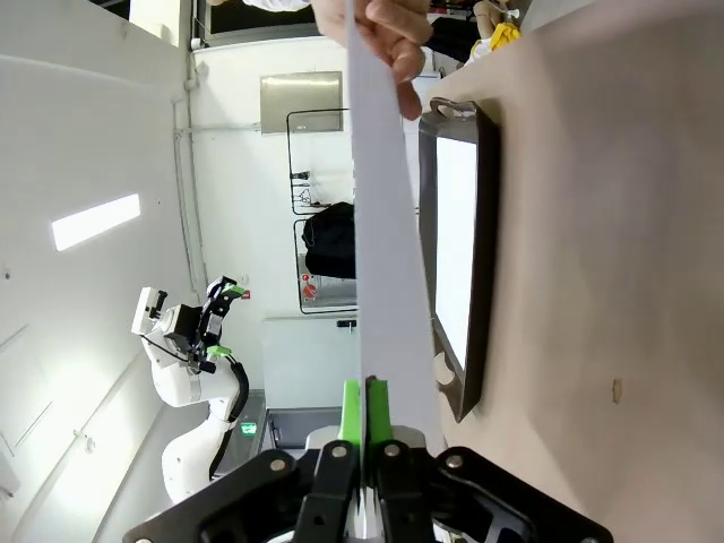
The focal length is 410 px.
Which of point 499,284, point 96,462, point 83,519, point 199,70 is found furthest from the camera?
point 199,70

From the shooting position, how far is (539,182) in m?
0.307

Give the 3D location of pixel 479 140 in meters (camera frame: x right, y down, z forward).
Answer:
(0.111, -0.139, 0.369)

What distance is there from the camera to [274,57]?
3.616 metres

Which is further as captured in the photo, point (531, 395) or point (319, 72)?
point (319, 72)

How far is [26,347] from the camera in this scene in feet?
5.228

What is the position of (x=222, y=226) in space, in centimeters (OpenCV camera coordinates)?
(-154.4, -61.7, 421.1)

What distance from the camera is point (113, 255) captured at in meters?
2.610

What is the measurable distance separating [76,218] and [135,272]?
34.23 inches

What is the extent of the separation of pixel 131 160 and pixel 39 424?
2140mm

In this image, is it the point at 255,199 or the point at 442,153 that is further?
the point at 255,199

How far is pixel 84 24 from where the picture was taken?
5.861ft

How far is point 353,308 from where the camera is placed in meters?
4.607

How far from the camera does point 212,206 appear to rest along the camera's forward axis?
4.128 metres

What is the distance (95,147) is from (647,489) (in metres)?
3.109

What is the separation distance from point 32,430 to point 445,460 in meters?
2.401

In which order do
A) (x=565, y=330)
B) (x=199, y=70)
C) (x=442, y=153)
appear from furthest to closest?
1. (x=199, y=70)
2. (x=442, y=153)
3. (x=565, y=330)

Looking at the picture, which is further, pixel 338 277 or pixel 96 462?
pixel 338 277

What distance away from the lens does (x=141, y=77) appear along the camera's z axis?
2.743m

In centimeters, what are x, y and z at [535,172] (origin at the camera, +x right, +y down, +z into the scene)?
(14.2, -9.3, 31.1)

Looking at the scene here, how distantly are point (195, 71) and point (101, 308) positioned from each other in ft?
8.861

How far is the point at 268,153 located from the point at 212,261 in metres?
1.368

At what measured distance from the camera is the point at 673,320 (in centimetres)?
16.3
